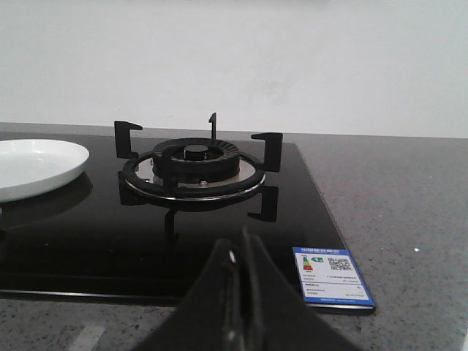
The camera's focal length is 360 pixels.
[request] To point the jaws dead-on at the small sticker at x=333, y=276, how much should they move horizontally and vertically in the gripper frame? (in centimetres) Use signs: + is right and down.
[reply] 7.1, 9.8
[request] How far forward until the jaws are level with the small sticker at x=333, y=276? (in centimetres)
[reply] 12.4
